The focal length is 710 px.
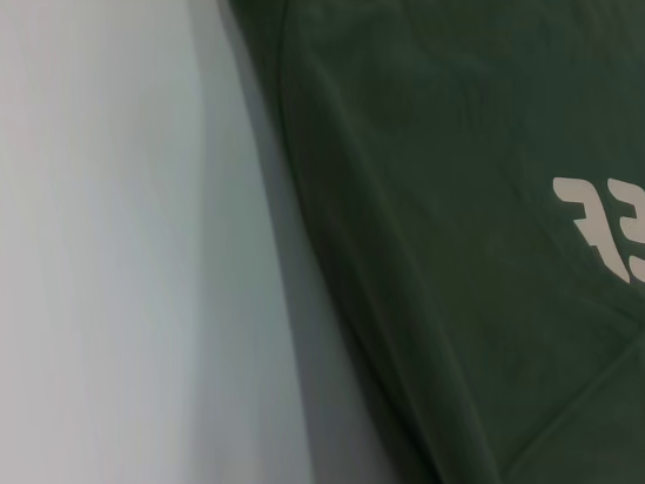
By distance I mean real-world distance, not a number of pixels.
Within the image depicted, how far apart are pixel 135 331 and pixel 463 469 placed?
0.349 feet

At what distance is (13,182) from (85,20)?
0.06 m

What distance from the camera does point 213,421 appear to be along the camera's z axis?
0.19m

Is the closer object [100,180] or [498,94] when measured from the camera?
[100,180]

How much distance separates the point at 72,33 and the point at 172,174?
0.162 feet

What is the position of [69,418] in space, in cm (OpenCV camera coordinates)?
(-5.9, 4.2, 17.0)

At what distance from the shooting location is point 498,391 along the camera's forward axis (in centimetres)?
24.6

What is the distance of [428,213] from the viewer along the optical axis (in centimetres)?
26.3

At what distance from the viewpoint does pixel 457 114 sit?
0.969 ft

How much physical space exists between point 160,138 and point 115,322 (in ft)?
0.19

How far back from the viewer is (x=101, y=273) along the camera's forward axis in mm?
188

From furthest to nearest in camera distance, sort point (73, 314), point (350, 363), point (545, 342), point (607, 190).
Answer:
point (607, 190) → point (545, 342) → point (350, 363) → point (73, 314)

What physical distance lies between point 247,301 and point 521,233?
131mm

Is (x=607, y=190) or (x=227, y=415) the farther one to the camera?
(x=607, y=190)

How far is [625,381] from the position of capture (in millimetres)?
288

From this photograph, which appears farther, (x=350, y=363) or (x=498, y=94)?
(x=498, y=94)

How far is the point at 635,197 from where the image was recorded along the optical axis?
349mm

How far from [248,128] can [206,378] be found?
8.4cm

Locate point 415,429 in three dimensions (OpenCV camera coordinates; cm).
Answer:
(2.9, 5.8, 22.2)

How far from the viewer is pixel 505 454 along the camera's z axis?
238mm

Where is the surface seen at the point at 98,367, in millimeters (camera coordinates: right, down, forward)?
(-55, 31, 178)

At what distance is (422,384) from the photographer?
0.22 metres

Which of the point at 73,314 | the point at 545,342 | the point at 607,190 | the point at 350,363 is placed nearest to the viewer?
the point at 73,314
